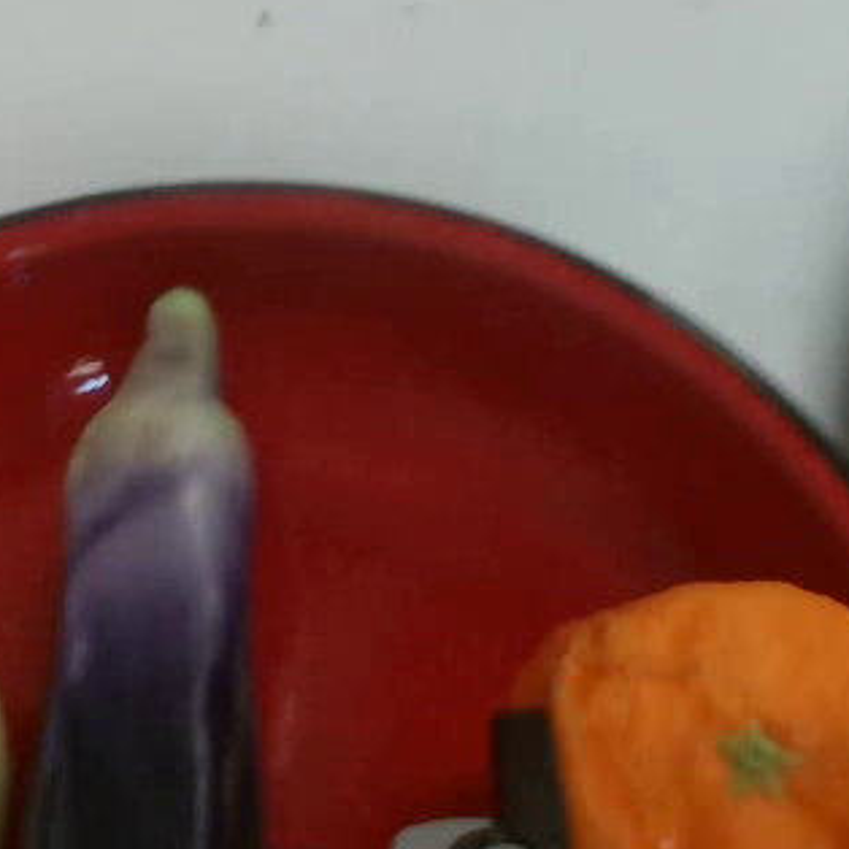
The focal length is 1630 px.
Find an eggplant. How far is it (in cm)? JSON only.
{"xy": [147, 828], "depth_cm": 23.7}
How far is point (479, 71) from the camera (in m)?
0.320
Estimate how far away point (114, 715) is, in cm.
24.3
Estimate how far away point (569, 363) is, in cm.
26.7
